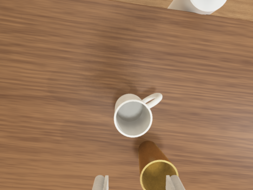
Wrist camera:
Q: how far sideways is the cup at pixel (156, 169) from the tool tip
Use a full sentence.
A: The lateral move that lines the hand up with the cup at pixel (156, 169) is 59 millimetres right.
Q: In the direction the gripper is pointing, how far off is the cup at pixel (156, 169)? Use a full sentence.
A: For the fingertips to be even with the cup at pixel (156, 169), the arm must advance 231 millimetres.
